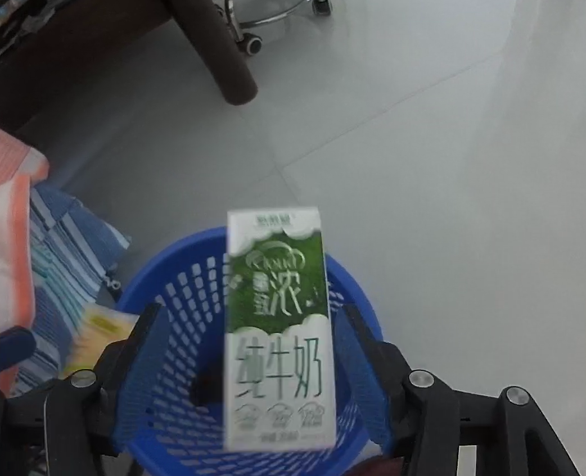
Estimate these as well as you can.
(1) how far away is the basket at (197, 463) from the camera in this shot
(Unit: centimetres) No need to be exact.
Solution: 28 centimetres
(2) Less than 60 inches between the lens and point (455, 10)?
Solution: yes
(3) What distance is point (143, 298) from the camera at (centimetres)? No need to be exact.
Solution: 31 centimetres
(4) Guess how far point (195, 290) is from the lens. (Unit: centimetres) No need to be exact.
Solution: 37 centimetres
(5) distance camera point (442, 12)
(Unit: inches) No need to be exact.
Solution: 27 inches
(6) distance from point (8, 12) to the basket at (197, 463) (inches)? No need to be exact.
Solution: 47 inches
